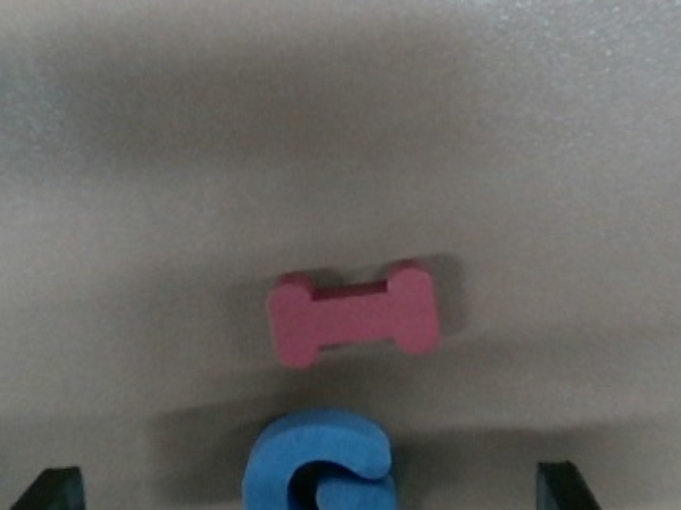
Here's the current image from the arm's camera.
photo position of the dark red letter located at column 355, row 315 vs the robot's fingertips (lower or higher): Higher.
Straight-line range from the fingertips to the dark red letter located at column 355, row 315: 40 millimeters.
